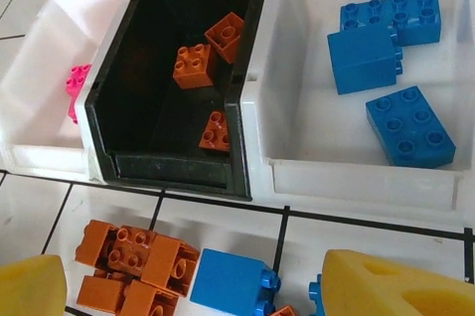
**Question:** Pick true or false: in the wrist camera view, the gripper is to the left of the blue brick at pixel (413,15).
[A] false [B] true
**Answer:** [B] true

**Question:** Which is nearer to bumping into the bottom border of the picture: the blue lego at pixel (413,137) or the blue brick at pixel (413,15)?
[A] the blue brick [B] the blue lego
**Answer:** [B] the blue lego

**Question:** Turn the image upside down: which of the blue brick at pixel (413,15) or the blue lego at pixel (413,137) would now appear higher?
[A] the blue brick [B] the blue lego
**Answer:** [B] the blue lego

